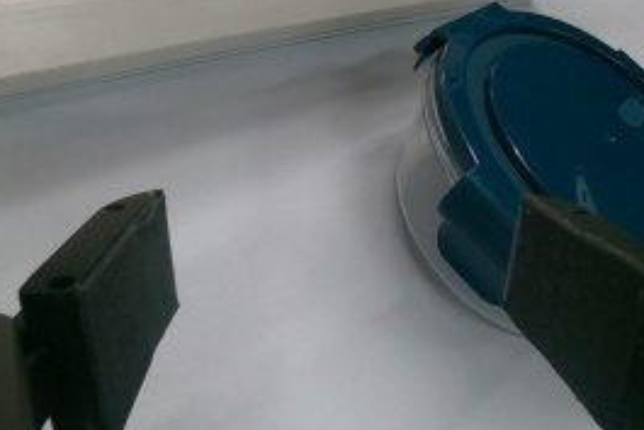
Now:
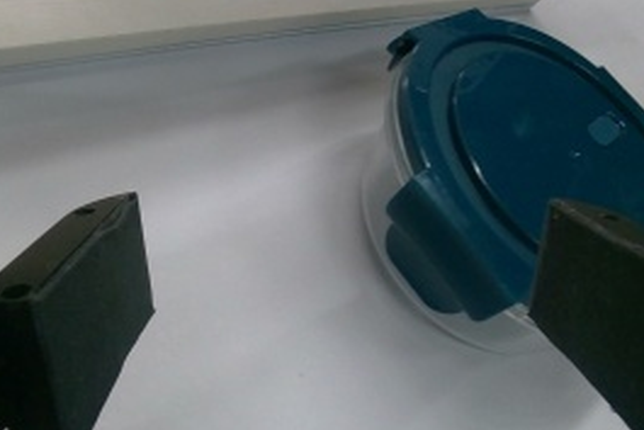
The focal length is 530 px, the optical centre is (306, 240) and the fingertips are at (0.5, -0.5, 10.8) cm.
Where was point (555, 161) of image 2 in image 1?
[593, 147]
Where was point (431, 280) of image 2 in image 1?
[490, 278]
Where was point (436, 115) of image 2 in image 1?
[476, 109]
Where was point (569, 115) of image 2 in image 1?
[599, 100]
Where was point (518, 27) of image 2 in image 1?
[540, 18]
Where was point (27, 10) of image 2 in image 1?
[52, 33]
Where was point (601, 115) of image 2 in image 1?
[628, 98]
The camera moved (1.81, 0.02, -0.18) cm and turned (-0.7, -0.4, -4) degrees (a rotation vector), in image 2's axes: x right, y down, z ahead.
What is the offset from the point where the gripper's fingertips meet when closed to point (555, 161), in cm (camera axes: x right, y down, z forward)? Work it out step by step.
Same point in image 1: (593, 147)
Lens distortion: small
Without the rotation = (593, 147) rotated by (0.7, 0.4, 4) degrees = (604, 160)
Shift in x = 604 - 555 = 49 px
Pixels from centre = 604 - 306 = 298 px
Depth = (focal length × move right - pixels from centre × move ahead) / shift = (530 × 1.81 - 298 × (-0.18)) / 49 = (959.3 - (-53.64)) / 49 = 1012.94 / 49 = 20.7 cm
Right of the camera = (x - centre x) × depth / focal length = (555 - 306) × 20.7 / 530 = 9.7 cm
Down from the camera = (y - centre y) × depth / focal length = (161 - 240) × 20.7 / 530 = -3.1 cm
Offset = (right, down, depth) - fingertips = (9.7, -3.1, 20.7) - (0.5, -0.5, 10.8) = (9.2, -2.6, 9.9) cm
Would closing now pinch that exact spot? no
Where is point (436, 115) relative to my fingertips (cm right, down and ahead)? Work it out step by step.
Same point in image 1: (476, 109)
Lens distortion: small
Without the rotation = (476, 109) rotated by (0.7, 0.4, 4) degrees = (490, 114)
Shift in x = 490 - 436 = 54 px
Pixels from centre = 490 - 306 = 184 px
Depth = (focal length × move right - pixels from centre × move ahead) / shift = (530 × 1.81 - 184 × (-0.18)) / 54 = (959.3 - (-33.12)) / 54 = 992.42 / 54 = 18.4 cm
Right of the camera = (x - centre x) × depth / focal length = (436 - 306) × 18.4 / 530 = 4.5 cm
Down from the camera = (y - centre y) × depth / focal length = (115 - 240) × 18.4 / 530 = -4.3 cm
Offset = (right, down, depth) - fingertips = (4.5, -4.3, 18.4) - (0.5, -0.5, 10.8) = (4.0, -3.8, 7.6) cm
Would closing now pinch that exact spot? no
